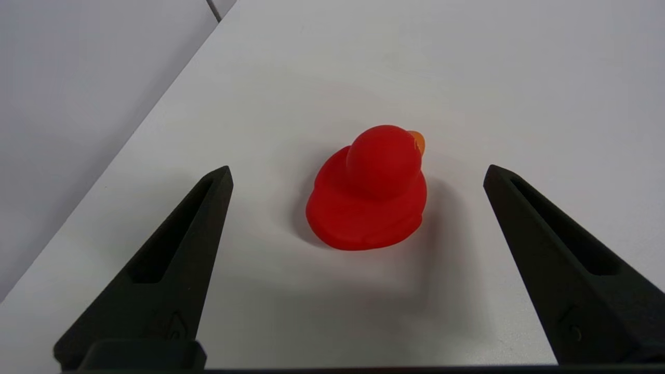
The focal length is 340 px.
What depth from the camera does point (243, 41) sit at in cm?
20.4

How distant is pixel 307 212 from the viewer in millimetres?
134

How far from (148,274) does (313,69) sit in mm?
143

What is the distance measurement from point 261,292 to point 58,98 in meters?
0.132

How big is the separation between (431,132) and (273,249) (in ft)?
0.302

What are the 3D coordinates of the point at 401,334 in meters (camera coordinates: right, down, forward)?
(0.025, 0.055, 0.129)

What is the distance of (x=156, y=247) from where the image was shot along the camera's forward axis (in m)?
0.082

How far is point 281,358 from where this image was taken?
13.2 cm

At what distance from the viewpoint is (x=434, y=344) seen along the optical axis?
12.6 centimetres

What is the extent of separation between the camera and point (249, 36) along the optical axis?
0.672 ft

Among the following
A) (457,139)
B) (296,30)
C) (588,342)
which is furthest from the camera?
(296,30)

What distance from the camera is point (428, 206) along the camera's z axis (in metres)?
0.146

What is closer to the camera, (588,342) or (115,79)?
(588,342)

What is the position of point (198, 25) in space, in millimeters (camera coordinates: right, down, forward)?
(-88, -105, 210)

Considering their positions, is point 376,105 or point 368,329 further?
point 376,105

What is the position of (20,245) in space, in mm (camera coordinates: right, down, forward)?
(-158, 27, 165)

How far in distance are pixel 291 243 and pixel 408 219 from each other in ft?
0.176

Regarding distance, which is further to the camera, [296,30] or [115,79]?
[296,30]

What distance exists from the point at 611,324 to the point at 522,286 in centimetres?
6.7

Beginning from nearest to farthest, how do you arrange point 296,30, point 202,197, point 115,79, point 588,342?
1. point 588,342
2. point 202,197
3. point 115,79
4. point 296,30

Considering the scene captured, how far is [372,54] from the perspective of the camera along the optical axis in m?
0.184

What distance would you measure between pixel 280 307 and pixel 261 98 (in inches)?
4.36

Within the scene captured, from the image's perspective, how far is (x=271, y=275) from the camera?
14.6 cm
